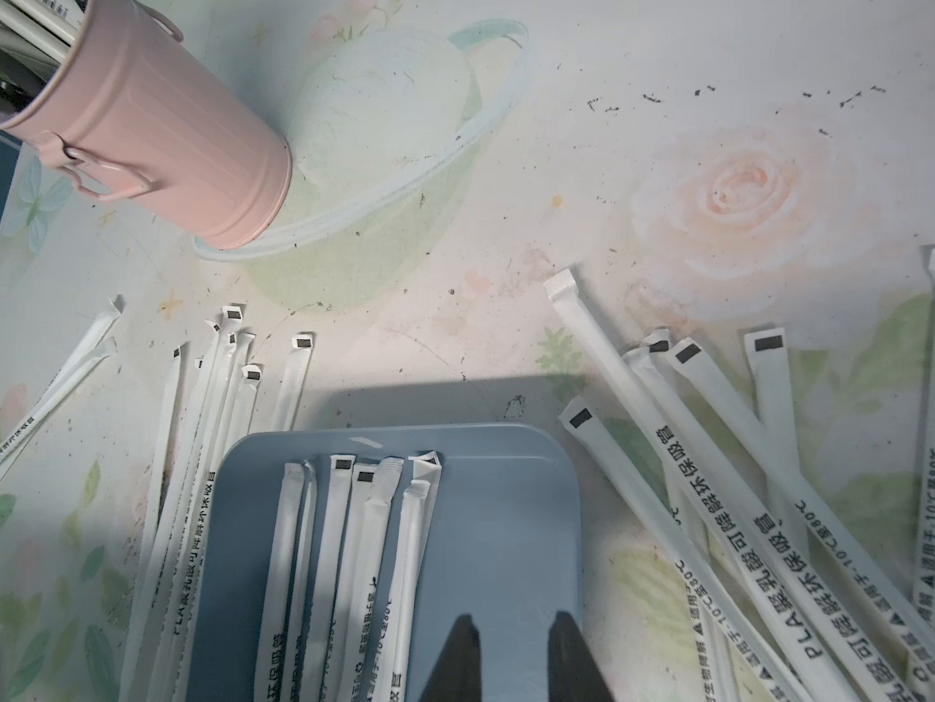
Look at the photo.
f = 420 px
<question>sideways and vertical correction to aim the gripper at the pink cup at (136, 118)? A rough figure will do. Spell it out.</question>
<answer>twenty centimetres to the left and eleven centimetres up</answer>
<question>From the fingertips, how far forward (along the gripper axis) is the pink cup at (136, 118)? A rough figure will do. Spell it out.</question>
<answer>nineteen centimetres</answer>
